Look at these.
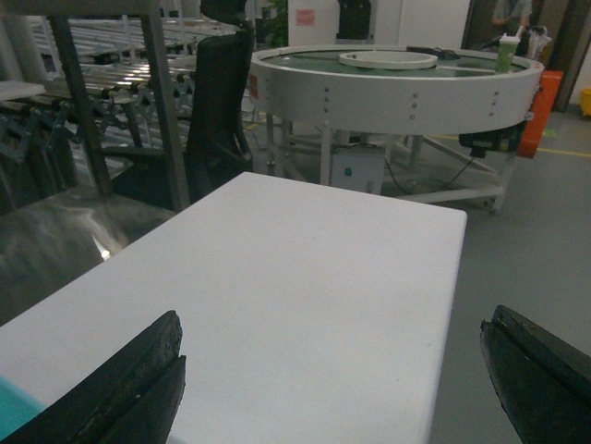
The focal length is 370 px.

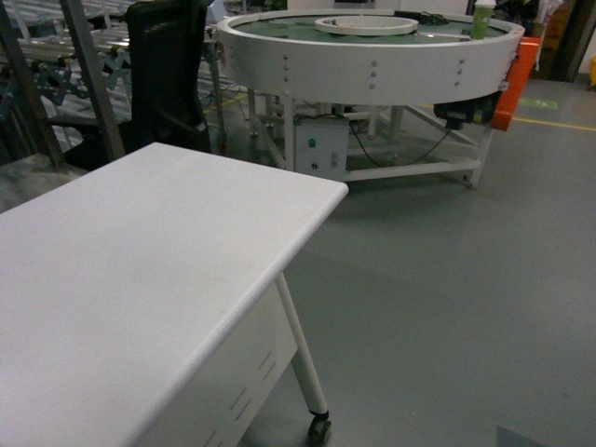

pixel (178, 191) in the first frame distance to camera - 119.4 centimeters
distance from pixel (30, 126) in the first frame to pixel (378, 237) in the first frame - 139.6 centimeters
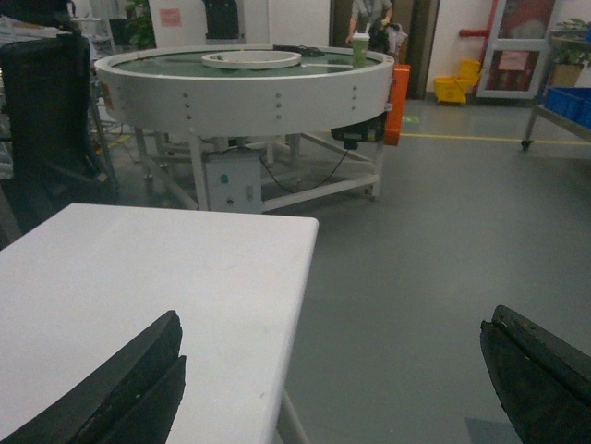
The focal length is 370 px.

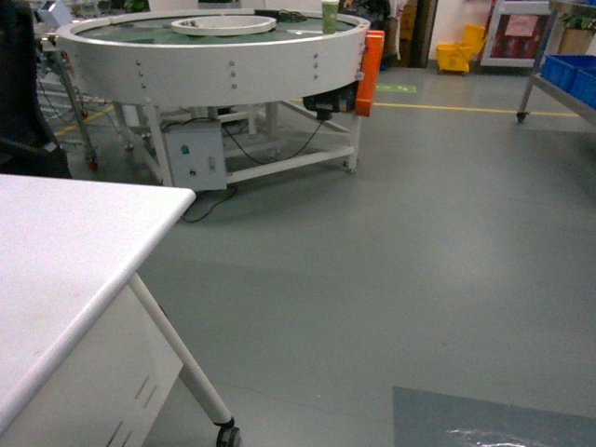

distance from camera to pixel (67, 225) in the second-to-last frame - 67.6 centimeters
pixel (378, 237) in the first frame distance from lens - 63.8 centimeters
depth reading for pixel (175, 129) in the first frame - 111.0 centimeters
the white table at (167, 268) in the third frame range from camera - 55.8 centimeters
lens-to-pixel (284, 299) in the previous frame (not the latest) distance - 49.6 centimeters
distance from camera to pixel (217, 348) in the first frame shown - 42.6 centimeters
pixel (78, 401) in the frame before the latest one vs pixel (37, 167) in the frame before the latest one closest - pixel (78, 401) in the frame before the latest one
